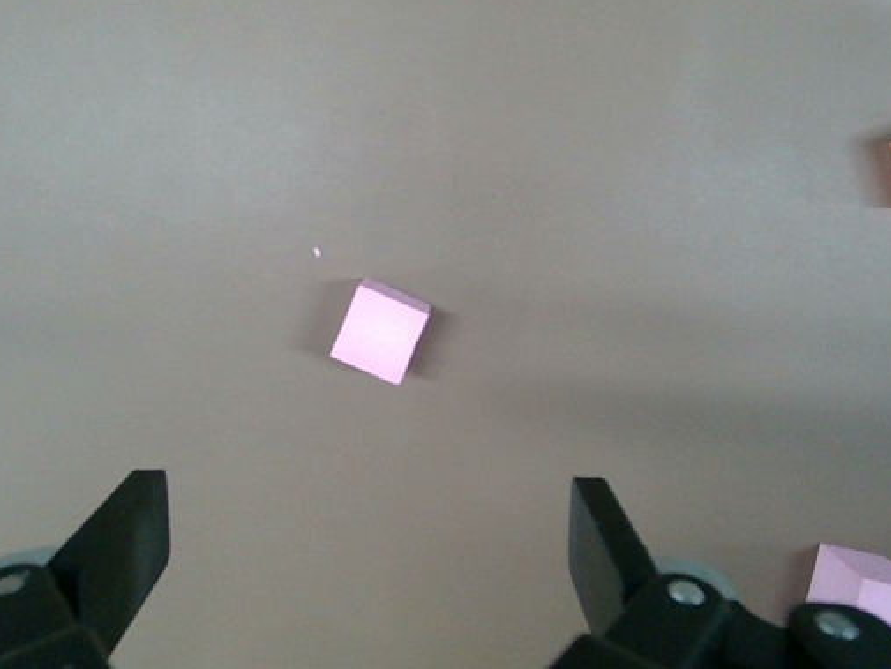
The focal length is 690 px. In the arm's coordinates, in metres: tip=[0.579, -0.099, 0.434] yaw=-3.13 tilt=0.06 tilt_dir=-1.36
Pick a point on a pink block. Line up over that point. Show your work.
Pink block: at (385, 320)
Spot straight below the gripper: (407, 319)
Gap right in the picture ≈ -0.018 m
Gap up in the picture ≈ -0.001 m
Picture right, in the arm's axes = (cos(yaw), sin(yaw)) = (cos(-3.13), sin(-3.13)) = (-1.000, -0.012)
Picture up, in the arm's axes = (-sin(yaw), cos(yaw)) = (0.012, -1.000)
Move = gap right · picture right + gap up · picture up = -0.018 · (-1.000, -0.012) + (-0.001) · (0.012, -1.000) = (0.018, 0.001) m
Goal = tip + move = (0.579, -0.099) + (0.018, 0.001) = (0.597, -0.098) m
Length of the move = √(0.018² + 0.001²) = 0.018 m
Lined up before the move (within 0.02 m)? 0.018 < 0.02, so yes
